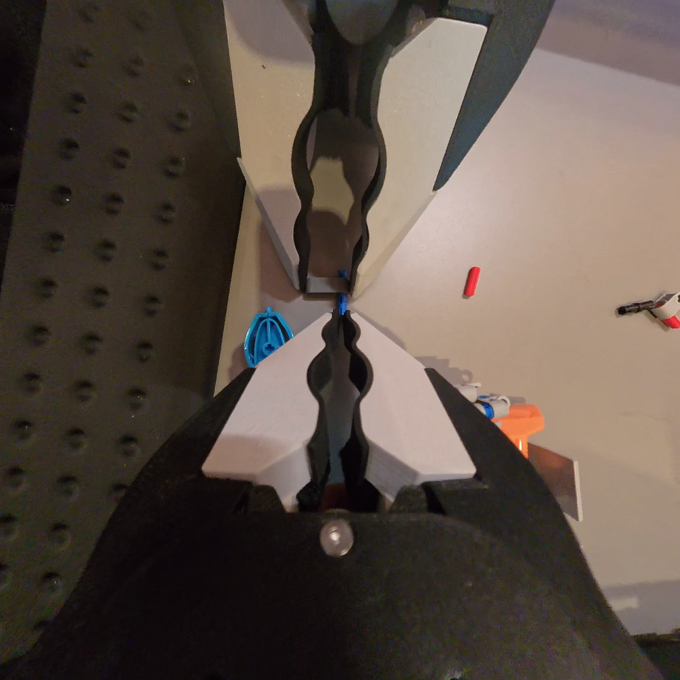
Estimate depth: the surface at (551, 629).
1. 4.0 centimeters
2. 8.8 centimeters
1
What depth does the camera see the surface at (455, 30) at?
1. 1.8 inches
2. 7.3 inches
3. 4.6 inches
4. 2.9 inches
4
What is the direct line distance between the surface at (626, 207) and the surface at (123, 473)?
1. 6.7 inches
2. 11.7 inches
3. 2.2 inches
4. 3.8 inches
2
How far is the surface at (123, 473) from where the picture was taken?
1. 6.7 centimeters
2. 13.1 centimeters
2
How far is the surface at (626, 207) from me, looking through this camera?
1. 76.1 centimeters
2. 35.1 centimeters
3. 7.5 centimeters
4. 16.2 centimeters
4
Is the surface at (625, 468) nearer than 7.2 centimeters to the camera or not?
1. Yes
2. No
2
